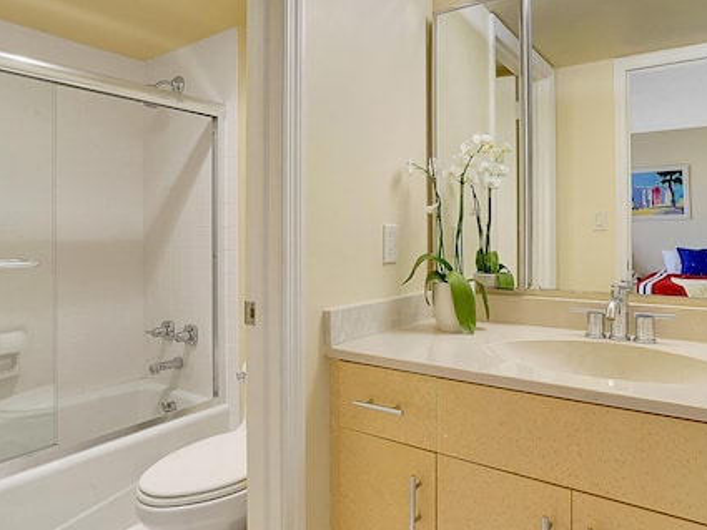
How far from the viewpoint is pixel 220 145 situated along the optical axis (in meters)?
2.32

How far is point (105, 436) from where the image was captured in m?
2.06

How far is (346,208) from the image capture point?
1.29 m

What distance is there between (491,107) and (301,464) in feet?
4.02

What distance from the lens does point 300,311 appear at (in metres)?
1.16

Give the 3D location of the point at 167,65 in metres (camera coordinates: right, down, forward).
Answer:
(-1.00, -1.09, 2.57)

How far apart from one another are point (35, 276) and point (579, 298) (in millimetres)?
2431

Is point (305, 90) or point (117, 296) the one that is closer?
point (305, 90)

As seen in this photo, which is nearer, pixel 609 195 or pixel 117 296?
pixel 609 195

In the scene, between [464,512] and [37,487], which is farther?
[37,487]

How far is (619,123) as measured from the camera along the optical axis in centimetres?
129

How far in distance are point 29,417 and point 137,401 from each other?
48 centimetres

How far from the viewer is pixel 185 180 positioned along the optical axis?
97.7 inches

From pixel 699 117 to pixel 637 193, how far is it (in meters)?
0.26

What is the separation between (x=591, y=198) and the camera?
53.5 inches

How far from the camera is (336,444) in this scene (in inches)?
49.9

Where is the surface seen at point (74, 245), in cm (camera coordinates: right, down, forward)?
(-140, -11, 250)

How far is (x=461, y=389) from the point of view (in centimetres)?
103

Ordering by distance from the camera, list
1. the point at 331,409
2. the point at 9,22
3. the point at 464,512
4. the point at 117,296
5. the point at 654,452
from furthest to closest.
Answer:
the point at 117,296 > the point at 9,22 > the point at 331,409 > the point at 464,512 > the point at 654,452

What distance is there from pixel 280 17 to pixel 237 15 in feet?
3.96

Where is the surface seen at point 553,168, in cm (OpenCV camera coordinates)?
(64, -31, 142)

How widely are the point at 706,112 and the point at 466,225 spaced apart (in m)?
0.76

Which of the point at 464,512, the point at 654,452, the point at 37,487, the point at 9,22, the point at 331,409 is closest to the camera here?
the point at 654,452
